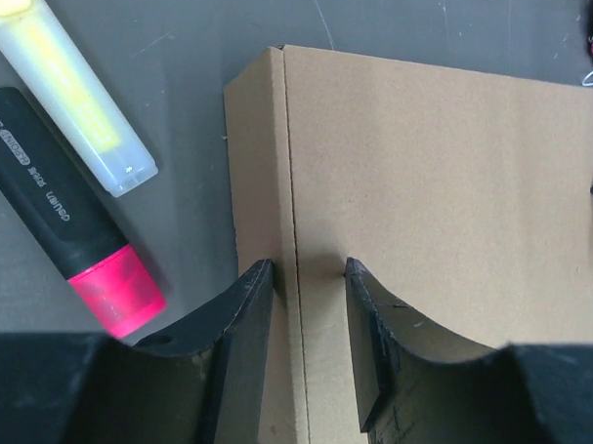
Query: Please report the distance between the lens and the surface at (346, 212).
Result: 15.1 centimetres.
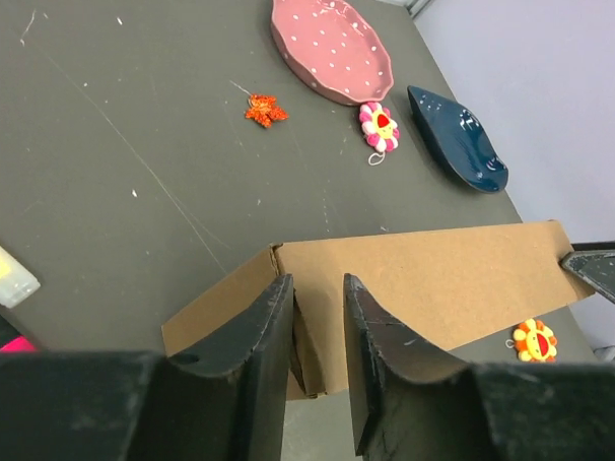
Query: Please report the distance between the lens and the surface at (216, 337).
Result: 8.8 centimetres.
